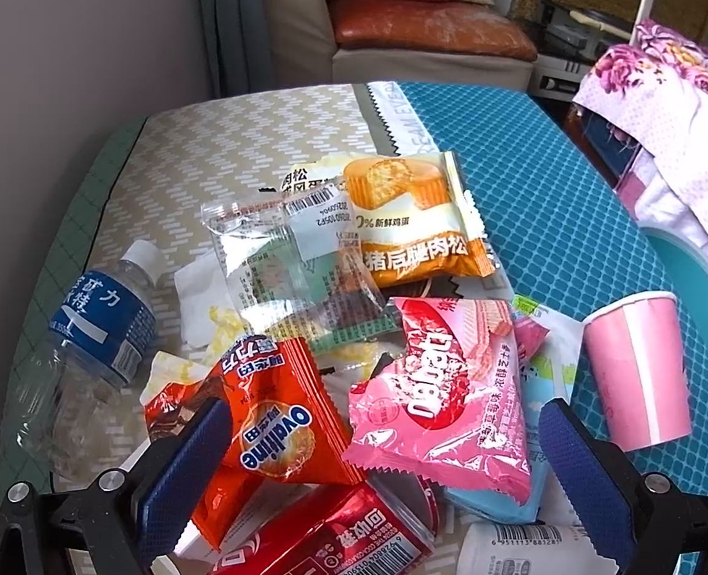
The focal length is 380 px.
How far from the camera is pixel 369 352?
19.4 centimetres

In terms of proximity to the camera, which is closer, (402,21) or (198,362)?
(198,362)

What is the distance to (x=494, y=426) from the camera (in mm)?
121

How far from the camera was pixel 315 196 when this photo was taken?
190 millimetres

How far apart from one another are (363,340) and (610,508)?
145 mm

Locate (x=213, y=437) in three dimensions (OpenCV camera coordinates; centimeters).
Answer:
(-3.9, 4.0, 9.3)

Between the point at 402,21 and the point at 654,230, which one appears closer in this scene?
the point at 654,230

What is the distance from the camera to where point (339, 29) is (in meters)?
0.918

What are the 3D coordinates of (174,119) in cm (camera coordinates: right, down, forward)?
(-23.1, -21.3, 41.4)

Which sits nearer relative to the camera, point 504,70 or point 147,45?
point 147,45

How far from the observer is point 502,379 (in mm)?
131

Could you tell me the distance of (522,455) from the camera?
11.2 cm

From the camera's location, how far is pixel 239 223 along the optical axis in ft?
0.599

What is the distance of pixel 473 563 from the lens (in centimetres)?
12.5

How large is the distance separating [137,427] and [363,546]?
0.525 feet

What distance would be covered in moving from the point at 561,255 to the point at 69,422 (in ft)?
1.301

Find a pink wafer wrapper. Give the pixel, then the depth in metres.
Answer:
(444, 404), 0.135 metres

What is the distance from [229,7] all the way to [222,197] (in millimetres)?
815

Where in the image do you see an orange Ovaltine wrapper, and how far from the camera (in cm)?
[271,428], 14.0 cm
